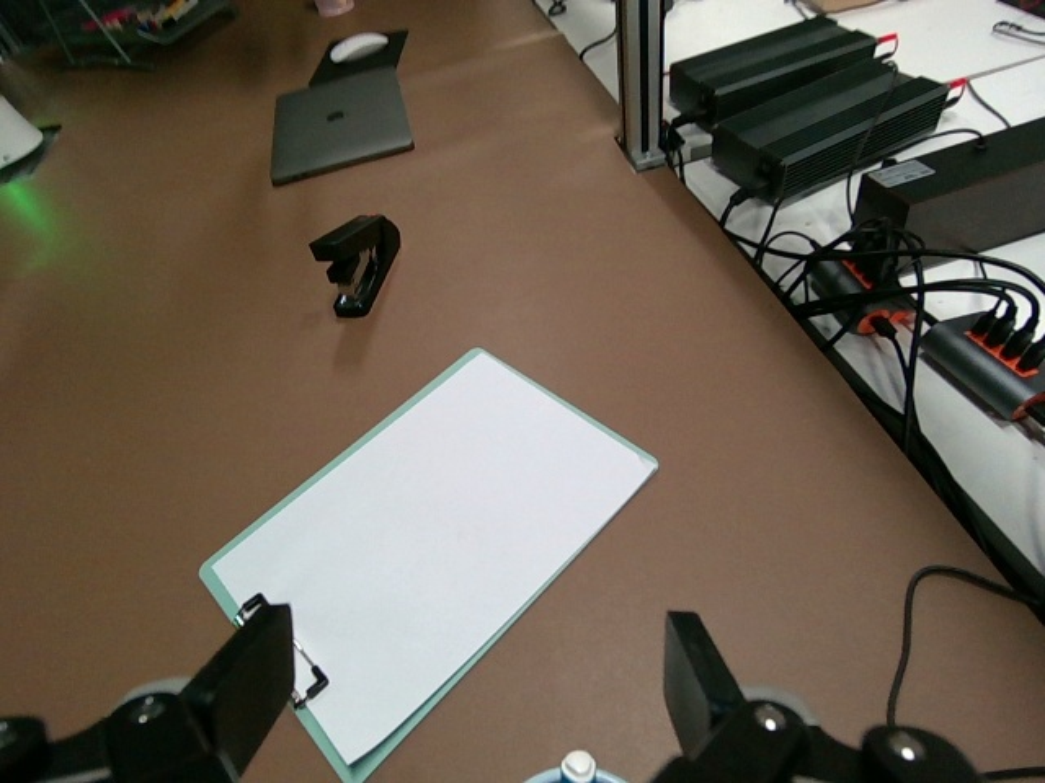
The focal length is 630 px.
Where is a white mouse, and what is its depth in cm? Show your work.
Pixel: (361, 44)
Opposite edges: (329, 57), (382, 36)
Apparent size = √((382 - 329)² + (57 - 36)²) = 57 px
Physical size ≈ 11.1 cm
Distance = focal length × physical size / apparent size = 630 × 11.1 / 57 = 122.7 cm
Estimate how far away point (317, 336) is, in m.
0.67
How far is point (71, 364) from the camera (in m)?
0.70
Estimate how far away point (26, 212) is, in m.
0.97
